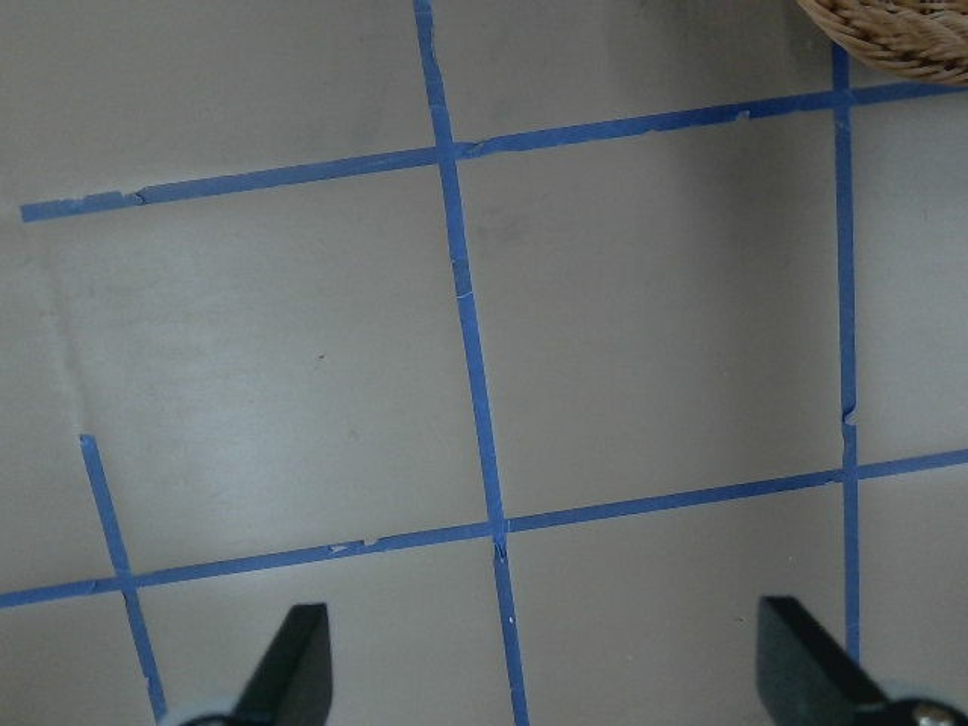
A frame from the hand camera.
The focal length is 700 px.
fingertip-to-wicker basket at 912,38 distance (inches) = 14.0
